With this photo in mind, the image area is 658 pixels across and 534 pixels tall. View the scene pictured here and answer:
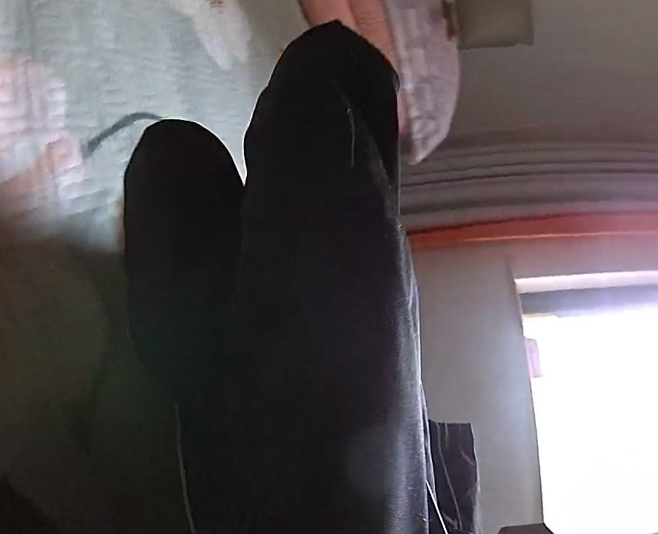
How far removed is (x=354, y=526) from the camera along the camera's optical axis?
71mm

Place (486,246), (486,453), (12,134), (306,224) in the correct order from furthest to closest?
1. (486,246)
2. (486,453)
3. (12,134)
4. (306,224)

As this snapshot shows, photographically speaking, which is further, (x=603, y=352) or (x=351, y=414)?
(x=603, y=352)

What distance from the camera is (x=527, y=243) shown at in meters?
1.56

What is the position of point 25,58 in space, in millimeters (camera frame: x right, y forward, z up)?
(-130, 156, 101)

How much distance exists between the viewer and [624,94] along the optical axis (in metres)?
1.53

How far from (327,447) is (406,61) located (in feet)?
3.29

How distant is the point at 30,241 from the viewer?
155mm

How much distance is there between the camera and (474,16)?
1369 mm

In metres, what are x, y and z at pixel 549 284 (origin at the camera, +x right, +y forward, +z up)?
(0.791, 1.533, -0.034)

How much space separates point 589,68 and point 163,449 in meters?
1.92

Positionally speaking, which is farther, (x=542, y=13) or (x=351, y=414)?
(x=542, y=13)

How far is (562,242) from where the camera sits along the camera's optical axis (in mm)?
1534

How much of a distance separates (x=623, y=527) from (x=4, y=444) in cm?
168.5

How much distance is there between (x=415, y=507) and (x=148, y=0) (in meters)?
0.33

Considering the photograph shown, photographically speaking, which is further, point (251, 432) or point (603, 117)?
point (603, 117)

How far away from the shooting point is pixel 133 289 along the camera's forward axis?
0.651 feet

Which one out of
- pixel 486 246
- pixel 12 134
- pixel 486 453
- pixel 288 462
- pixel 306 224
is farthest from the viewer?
pixel 486 246

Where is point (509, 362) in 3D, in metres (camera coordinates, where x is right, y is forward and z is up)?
(0.593, 1.401, -0.293)

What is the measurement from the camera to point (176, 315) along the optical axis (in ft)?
0.61

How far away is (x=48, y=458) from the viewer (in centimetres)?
13.8

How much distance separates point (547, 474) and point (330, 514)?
153.1 centimetres

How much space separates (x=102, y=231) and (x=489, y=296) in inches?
57.79
